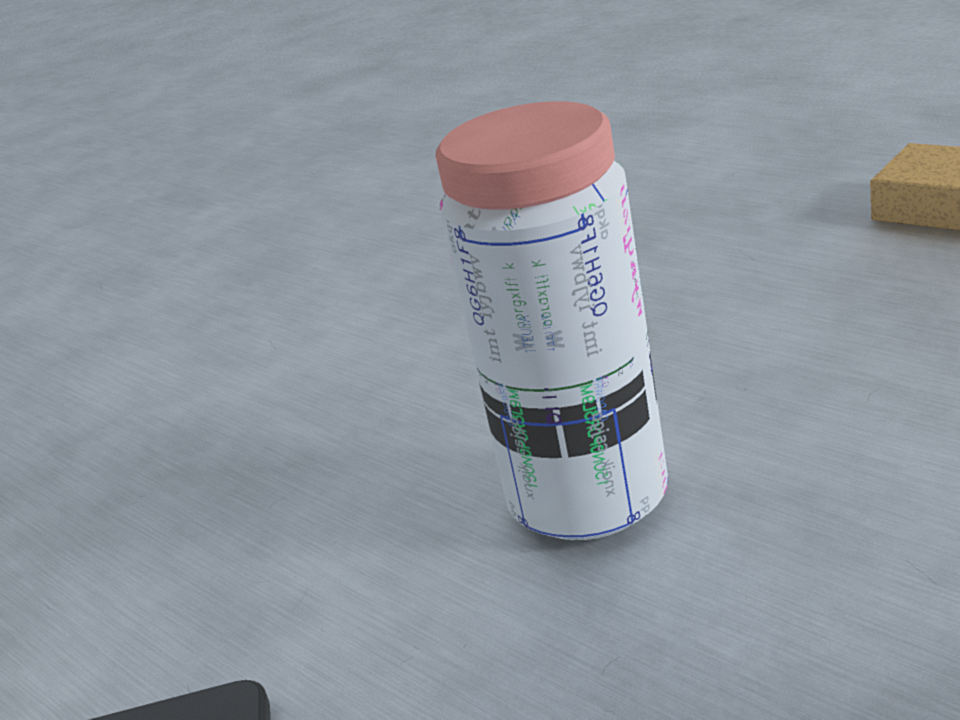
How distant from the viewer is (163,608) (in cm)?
44.7

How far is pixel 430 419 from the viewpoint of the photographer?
1.723 feet

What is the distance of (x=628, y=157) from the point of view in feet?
2.437

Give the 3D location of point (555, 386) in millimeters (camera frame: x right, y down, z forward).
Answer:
(25, 9, 395)

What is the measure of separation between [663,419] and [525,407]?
10.7cm

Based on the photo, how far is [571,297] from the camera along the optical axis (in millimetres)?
379

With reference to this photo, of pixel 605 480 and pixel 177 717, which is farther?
pixel 605 480

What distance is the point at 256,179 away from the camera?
841 millimetres

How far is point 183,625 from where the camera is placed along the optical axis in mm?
437

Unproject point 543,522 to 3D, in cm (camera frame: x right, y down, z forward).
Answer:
(2.3, 5.8, 42.9)

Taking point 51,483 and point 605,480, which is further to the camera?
point 51,483

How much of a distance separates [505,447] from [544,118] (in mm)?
115

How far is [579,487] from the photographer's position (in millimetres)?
415

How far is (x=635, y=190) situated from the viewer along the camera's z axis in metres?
0.697

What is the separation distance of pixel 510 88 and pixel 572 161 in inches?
22.23

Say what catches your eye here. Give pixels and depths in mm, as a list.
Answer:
- jar (555, 315): 381 mm

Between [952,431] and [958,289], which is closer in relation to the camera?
[952,431]

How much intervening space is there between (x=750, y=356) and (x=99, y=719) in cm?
29.8
